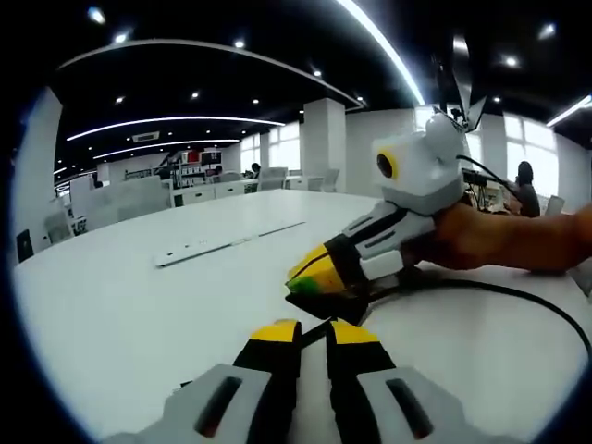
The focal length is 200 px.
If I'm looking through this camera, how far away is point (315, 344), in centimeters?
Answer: 11.6 centimeters
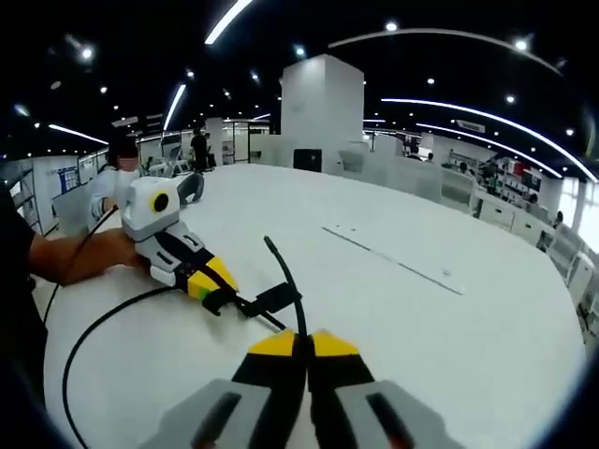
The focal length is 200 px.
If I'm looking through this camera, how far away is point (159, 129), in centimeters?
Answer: 421.2 centimeters
